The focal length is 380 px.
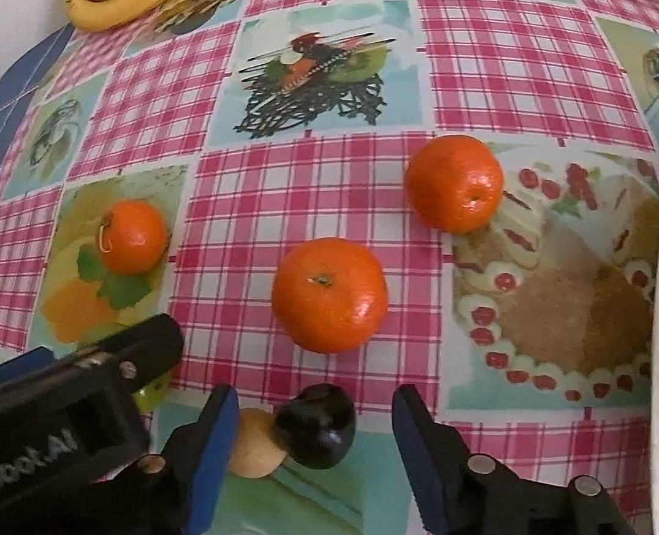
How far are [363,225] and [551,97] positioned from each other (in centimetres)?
12.2

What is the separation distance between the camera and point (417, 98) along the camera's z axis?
6.62 inches

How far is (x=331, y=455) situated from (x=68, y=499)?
81 millimetres

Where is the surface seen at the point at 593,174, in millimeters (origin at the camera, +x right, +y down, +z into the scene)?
(120, -44, 136)

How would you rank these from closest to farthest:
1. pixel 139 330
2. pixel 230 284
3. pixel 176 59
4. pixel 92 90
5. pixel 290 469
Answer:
pixel 139 330
pixel 290 469
pixel 230 284
pixel 176 59
pixel 92 90

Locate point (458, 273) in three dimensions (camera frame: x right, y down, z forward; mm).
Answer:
(49, 2, 138)

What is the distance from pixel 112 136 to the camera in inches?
8.61

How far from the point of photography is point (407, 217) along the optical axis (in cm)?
15.0

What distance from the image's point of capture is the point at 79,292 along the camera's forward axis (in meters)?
0.181

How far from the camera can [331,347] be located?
0.389 ft

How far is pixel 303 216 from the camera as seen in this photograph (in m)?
0.161

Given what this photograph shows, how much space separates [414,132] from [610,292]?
110mm

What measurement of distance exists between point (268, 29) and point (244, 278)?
0.173 m

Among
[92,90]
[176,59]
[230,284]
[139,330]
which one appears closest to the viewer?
[139,330]

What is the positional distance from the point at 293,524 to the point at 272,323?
0.082m

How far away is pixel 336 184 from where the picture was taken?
0.532ft

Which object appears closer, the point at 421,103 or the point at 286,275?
the point at 286,275

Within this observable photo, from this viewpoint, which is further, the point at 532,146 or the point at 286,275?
the point at 532,146

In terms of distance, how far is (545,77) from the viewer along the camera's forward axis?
157 mm

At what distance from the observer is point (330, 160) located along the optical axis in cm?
16.7

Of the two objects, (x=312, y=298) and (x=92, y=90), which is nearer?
(x=312, y=298)

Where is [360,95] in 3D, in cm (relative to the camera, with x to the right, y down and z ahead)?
(1.6, -8.7, 17.6)

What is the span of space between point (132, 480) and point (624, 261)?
0.184 meters
